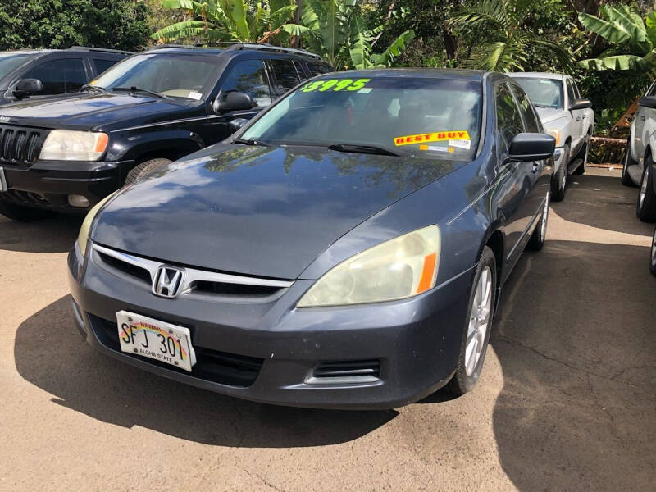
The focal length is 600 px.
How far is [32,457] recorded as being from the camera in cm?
237

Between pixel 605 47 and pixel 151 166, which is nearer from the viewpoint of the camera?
pixel 151 166

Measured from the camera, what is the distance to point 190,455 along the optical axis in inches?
95.0

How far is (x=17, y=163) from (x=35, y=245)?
750 mm

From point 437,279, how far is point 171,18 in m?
29.9

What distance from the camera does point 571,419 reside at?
8.99 ft

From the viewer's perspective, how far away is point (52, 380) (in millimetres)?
2924

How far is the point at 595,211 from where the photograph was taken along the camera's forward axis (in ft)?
23.6

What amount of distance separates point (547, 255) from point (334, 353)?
371 centimetres

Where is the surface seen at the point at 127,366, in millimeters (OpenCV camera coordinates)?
(-1020, 615, 3027)

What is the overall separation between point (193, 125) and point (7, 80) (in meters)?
3.01

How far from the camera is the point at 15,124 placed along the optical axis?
188 inches

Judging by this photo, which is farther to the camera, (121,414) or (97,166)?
(97,166)

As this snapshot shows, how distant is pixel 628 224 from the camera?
21.6 ft

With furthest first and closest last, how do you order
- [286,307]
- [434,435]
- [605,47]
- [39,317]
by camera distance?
[605,47], [39,317], [434,435], [286,307]

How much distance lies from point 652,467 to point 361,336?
1.35 metres

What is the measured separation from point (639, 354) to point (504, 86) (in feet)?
6.46

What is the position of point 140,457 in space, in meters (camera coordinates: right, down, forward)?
(-0.75, 0.85, 2.39)

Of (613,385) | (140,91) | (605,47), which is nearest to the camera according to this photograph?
(613,385)

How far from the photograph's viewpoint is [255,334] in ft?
7.13

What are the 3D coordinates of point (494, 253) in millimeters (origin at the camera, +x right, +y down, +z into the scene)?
(849, 40, 3043)

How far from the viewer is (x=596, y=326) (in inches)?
150

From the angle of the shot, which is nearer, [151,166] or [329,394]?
[329,394]
